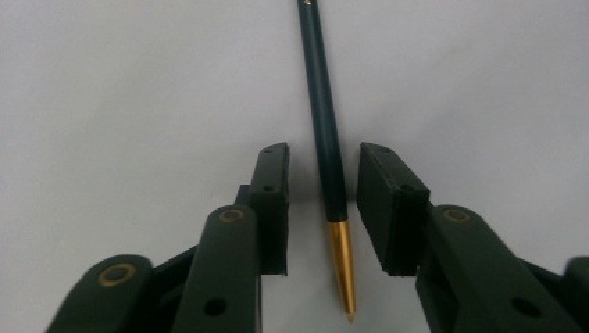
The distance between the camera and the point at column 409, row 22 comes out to 4.0 inches.
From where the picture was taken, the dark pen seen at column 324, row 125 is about 4.0 inches away.
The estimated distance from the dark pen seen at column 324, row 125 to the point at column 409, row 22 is 1.8 inches.
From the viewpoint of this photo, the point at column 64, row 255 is 4.6 inches away.
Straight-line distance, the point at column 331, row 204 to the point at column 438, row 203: 1.6 inches.
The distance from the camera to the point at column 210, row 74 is 4.2 inches.
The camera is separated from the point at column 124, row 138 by 4.3 inches.
